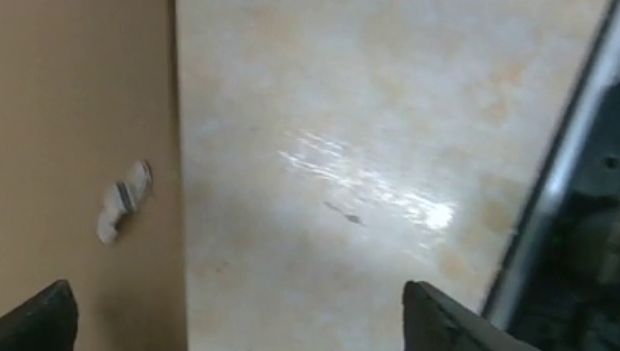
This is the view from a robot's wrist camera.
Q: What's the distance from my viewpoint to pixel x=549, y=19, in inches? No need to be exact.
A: 16
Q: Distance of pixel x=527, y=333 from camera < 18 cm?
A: No.
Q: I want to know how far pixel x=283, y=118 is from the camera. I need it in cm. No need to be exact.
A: 39
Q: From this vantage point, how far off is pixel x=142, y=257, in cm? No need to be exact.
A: 13
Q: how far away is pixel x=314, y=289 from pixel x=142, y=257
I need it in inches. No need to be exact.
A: 10
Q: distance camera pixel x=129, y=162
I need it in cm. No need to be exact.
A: 14
